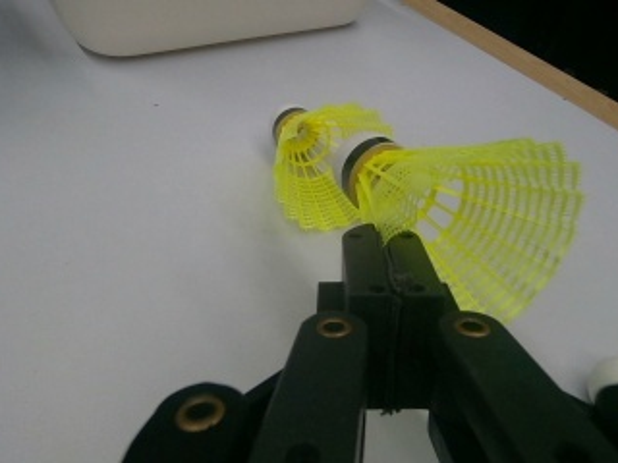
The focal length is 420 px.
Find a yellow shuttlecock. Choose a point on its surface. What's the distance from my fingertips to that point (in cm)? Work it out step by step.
Where the fingertips would meet: at (374, 255), depth ≈ 11.2 cm
Yellow shuttlecock: at (311, 130), depth ≈ 21.7 cm
Ahead = object depth − fingertip depth = 21.7 − 11.2 = 10.5 cm
Right of the fingertips ≈ -2.4 cm
Down from the fingertips ≈ -5.9 cm
Total distance = √(ahead² + right² + down²) = √(10.5² + (-2.4)² + (-5.9)²) = 12.3 cm
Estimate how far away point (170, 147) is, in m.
0.241
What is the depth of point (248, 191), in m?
0.226
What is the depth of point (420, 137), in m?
0.284
